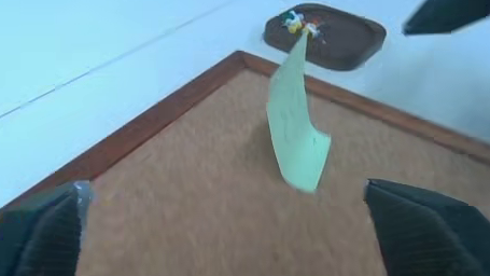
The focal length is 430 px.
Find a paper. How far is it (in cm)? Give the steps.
Location: (302, 146)
Opposite edges: (283, 62), (313, 191)
Span in the image = √((313 - 283)² + (191 - 62)²) = 132 px
Real span ≈ 6.8 cm
Distance from the camera = focal length · real span / span in the image = 430 · 6.8 / 132 = 22.2 cm
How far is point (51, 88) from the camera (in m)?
0.30
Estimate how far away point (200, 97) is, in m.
0.28
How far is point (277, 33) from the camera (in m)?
0.38
